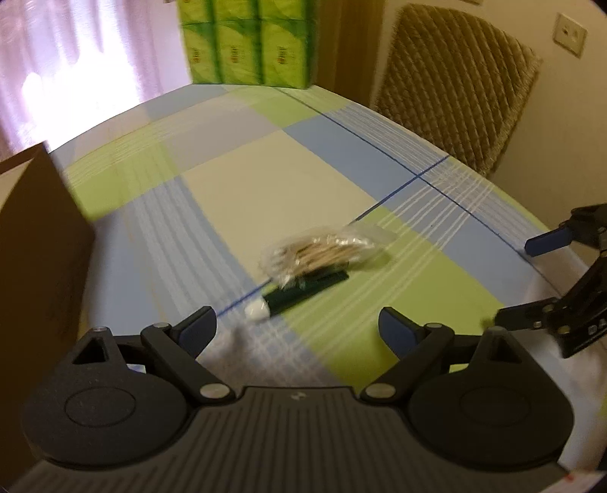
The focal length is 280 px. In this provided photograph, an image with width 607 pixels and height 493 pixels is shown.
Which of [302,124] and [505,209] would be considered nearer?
[505,209]

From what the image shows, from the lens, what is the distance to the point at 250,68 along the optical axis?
0.438 meters

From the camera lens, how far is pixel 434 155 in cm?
33.8

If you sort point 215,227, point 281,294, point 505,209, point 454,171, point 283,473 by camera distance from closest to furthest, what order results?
point 283,473 → point 281,294 → point 215,227 → point 505,209 → point 454,171

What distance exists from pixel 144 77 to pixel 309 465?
1.464 meters

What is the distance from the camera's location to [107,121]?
1.336 ft

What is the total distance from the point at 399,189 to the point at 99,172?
38.1 cm

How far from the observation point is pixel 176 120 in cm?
38.4

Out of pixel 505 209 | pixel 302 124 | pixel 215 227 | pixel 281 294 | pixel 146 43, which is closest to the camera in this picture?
pixel 281 294

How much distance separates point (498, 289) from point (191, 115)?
0.467m

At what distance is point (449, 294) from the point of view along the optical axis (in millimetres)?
210

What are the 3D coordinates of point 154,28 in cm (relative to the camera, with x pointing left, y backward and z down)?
(59.6, -81.5, -88.7)

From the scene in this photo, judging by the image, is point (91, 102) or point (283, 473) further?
point (91, 102)

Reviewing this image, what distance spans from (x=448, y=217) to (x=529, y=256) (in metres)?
0.109

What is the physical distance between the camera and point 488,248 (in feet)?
0.791

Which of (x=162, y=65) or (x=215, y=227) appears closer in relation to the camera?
(x=215, y=227)

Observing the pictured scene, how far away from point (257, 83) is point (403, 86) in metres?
0.494

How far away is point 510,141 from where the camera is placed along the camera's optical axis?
0.575m

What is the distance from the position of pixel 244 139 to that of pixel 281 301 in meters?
0.233

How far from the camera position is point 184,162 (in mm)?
314

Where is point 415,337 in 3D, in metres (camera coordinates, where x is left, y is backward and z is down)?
(-0.047, -0.102, 0.039)

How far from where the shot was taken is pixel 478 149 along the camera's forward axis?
2.042ft

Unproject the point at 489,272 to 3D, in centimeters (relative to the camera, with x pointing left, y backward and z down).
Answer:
(-18.4, -22.3, 3.0)
